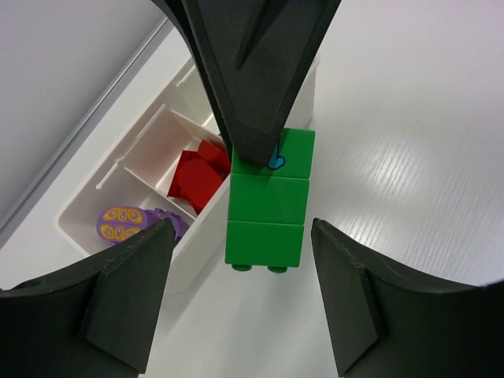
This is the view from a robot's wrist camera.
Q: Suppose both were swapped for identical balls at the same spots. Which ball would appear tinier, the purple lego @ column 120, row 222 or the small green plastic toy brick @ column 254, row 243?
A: the purple lego
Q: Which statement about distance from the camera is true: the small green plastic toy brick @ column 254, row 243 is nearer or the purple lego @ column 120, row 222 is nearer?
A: the small green plastic toy brick is nearer
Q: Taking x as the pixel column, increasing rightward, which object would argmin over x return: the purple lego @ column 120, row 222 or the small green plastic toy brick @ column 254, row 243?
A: the purple lego
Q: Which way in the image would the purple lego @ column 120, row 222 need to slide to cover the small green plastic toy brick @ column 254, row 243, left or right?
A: right
